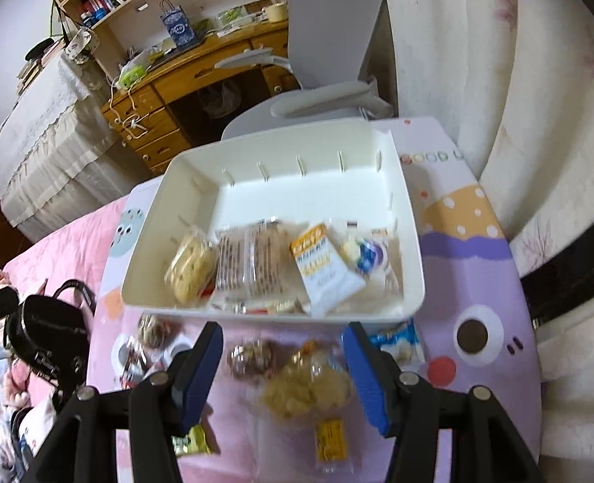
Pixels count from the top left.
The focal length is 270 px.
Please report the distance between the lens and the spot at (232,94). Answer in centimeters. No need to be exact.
135 cm

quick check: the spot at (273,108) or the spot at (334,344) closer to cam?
The spot at (334,344)

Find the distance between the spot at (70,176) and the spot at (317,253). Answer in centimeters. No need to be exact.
166 cm

